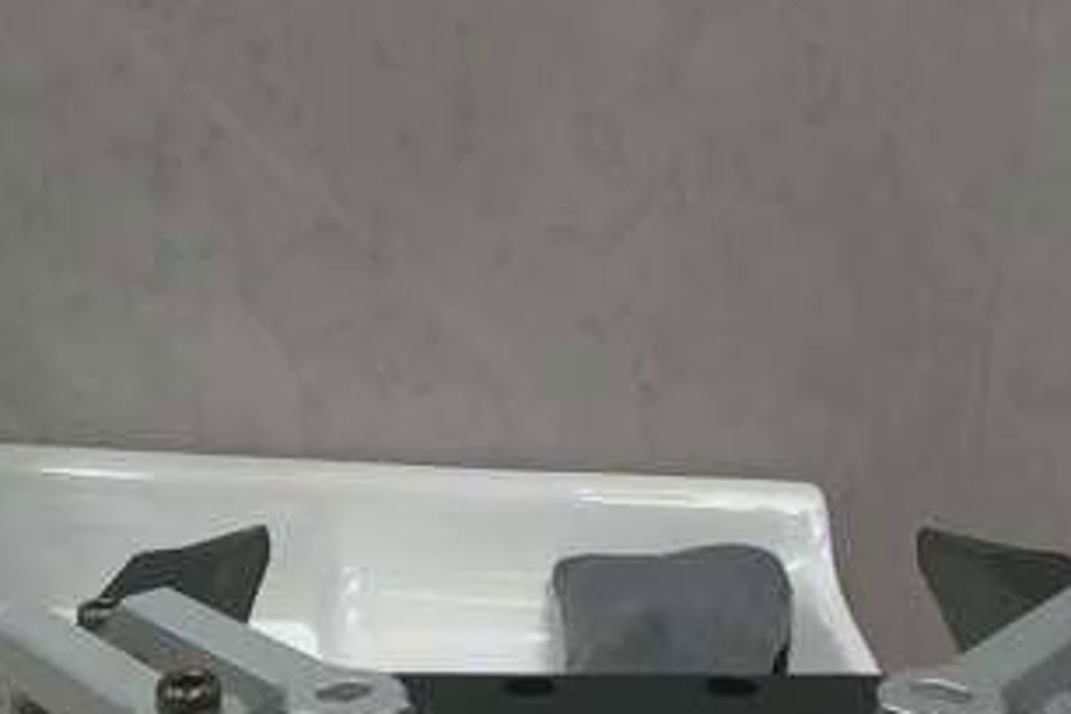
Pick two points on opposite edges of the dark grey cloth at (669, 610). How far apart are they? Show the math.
Actual size ~ 9.2 cm
Endpoints: (561, 610), (789, 610)
Apparent size = 789 - 561 = 228 px
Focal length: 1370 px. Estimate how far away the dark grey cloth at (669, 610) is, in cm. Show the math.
Depth = focal length * actual size / apparent size = 1370 * 9.2 / 228 = 55.3 cm
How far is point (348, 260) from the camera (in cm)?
60.5
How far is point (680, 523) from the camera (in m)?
0.605
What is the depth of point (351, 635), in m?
0.585
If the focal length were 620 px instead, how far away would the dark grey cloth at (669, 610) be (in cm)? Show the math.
Depth = focal length * actual size / apparent size = 620 * 9.2 / 228 = 25.0 cm
